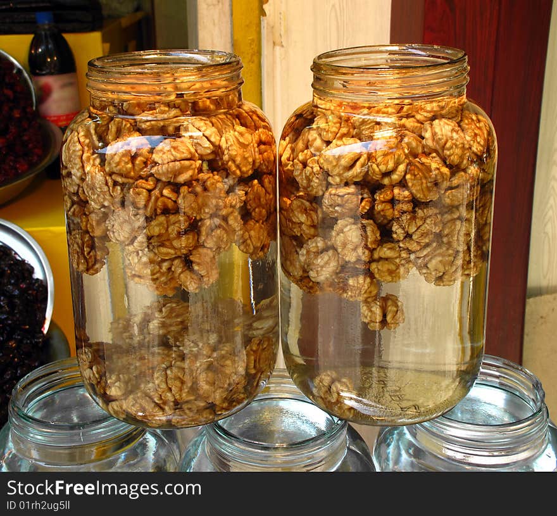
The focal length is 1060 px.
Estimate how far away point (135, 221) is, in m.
0.68
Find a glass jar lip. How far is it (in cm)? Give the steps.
Location: (394, 50)
Opposite edges: (312, 62), (466, 54)
Size in the image = √((466 - 312)² + (62 - 54)²) = 154 px
Physical size ≈ 10.5 cm
Depth = focal length · physical size / size in the image = 1060 · 10.5 / 154 = 72.3 cm
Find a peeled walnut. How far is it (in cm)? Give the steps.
Location: (438, 263)
Opposite edges: (413, 255), (461, 271)
Size in the image = √((461 - 413)² + (271 - 255)²) = 51 px
Physical size ≈ 3.4 cm
Depth = focal length · physical size / size in the image = 1060 · 3.4 / 51 = 70.7 cm
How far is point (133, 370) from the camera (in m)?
0.72
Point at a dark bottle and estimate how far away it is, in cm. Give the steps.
Location: (54, 77)
Opposite edges: (46, 11), (59, 176)
Size in the image = √((59 - 46)² + (176 - 11)²) = 166 px
Physical size ≈ 24.3 cm
Depth = focal length · physical size / size in the image = 1060 · 24.3 / 166 = 155.2 cm
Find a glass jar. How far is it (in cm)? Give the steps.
Location: (386, 234)
Opposite edges: (380, 424), (392, 47)
Size in the image = √((392 - 380)² + (424 - 47)²) = 377 px
Physical size ≈ 25.0 cm
Depth = focal length · physical size / size in the image = 1060 · 25.0 / 377 = 70.3 cm
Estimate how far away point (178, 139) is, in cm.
67.5
